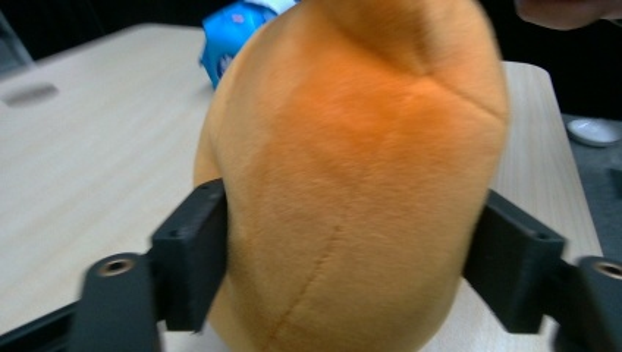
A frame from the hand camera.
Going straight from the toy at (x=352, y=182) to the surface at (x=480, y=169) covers 2.6 cm.
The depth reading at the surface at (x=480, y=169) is 6.4 cm.
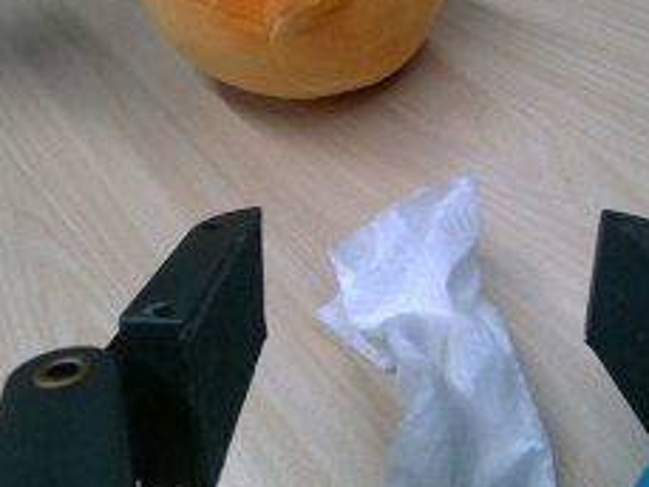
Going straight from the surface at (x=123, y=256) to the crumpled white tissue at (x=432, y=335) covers 13.3 cm.
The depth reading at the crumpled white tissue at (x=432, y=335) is 17.7 cm.
